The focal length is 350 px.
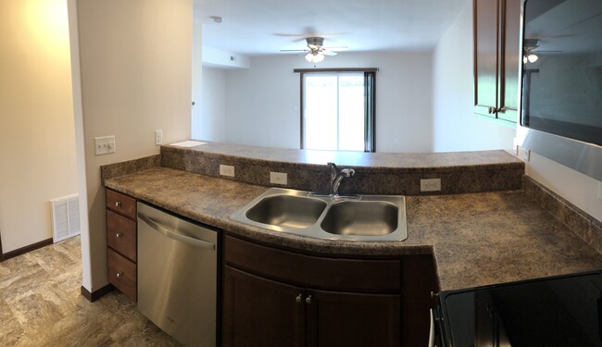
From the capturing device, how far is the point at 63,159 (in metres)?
3.32

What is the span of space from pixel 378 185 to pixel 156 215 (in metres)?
1.18

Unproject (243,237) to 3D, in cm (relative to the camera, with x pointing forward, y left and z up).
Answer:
(148, 24, -27)

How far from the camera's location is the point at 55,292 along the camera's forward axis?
245 cm

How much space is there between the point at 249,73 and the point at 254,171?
7.35 metres

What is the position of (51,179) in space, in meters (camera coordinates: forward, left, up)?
(3.22, 2.27, -0.05)

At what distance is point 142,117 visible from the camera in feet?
8.16

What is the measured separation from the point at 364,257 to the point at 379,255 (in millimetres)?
53

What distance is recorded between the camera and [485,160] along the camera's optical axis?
188 centimetres

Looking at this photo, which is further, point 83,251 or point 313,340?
point 83,251

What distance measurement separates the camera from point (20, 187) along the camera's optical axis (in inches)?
118

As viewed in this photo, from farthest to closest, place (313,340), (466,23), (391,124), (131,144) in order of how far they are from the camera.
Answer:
(391,124), (466,23), (131,144), (313,340)

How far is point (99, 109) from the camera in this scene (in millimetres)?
2221

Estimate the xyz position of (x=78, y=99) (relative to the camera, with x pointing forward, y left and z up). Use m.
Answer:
(2.12, 1.33, 0.44)

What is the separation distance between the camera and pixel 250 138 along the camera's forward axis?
916 centimetres

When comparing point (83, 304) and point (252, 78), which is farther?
point (252, 78)

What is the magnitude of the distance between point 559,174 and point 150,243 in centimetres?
196

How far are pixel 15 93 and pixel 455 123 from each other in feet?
15.2

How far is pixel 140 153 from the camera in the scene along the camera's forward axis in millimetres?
2504

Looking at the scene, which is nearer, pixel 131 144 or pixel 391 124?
pixel 131 144

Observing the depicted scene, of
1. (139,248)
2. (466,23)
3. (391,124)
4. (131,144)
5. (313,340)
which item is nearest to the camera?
(313,340)

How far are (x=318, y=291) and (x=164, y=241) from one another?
930 millimetres

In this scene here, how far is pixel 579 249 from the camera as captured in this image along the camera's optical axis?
3.72 ft
